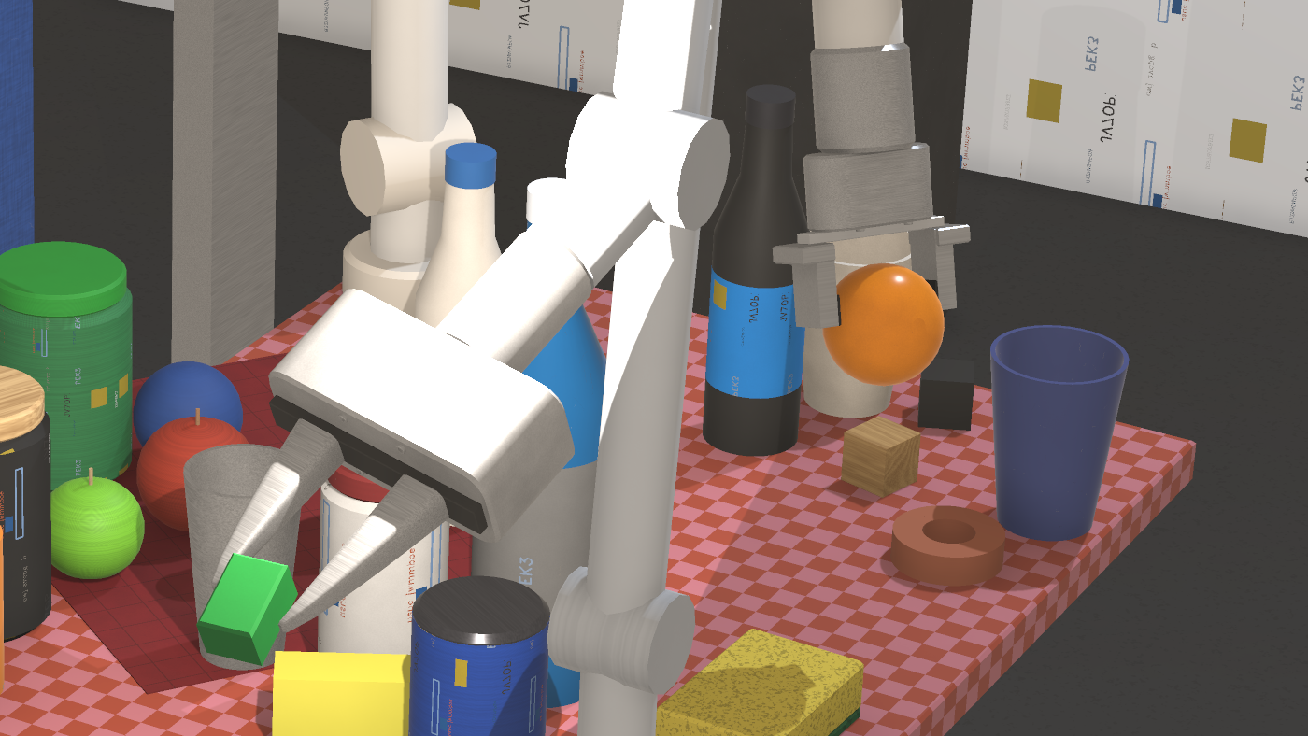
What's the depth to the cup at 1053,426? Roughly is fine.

The camera is 2.9 metres from the cup at 1053,426.

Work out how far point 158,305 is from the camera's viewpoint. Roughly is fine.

I'd estimate 4.9 metres.

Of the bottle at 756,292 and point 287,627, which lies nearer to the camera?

It looks like point 287,627 is nearer.

